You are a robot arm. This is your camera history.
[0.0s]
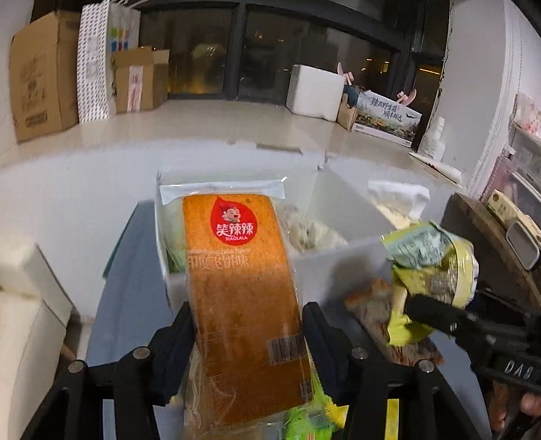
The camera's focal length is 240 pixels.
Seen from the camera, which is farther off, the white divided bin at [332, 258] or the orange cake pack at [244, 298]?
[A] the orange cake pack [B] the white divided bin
B

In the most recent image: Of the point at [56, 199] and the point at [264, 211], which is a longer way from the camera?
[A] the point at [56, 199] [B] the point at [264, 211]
A

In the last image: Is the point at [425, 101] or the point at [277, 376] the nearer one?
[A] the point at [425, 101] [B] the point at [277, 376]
B

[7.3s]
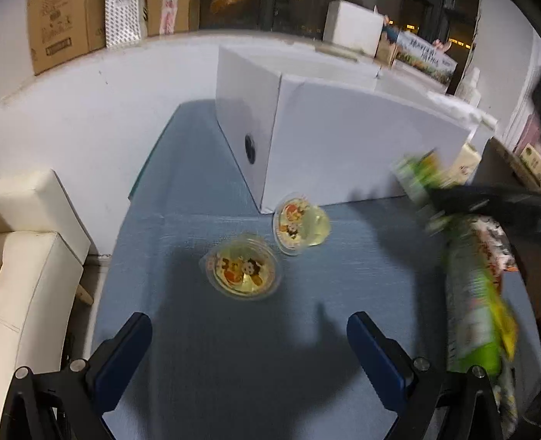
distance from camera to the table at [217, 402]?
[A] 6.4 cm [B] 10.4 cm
B

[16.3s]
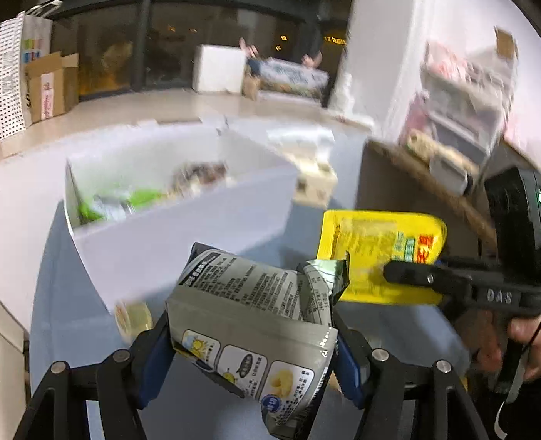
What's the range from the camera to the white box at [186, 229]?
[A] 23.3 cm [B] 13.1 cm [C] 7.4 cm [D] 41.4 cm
A

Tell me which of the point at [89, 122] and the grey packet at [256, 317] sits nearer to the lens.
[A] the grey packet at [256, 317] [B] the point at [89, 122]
A

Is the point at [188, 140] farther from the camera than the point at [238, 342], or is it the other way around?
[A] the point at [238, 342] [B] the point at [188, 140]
B

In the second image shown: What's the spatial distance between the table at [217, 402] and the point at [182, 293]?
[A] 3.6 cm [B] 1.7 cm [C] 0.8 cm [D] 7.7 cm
D

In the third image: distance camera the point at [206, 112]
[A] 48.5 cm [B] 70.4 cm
A

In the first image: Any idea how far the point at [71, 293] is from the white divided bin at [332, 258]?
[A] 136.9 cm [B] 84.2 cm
B

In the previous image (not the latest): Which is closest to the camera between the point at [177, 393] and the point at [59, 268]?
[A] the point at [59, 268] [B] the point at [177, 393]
B

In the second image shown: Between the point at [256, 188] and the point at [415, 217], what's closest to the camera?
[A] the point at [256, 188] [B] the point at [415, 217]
A

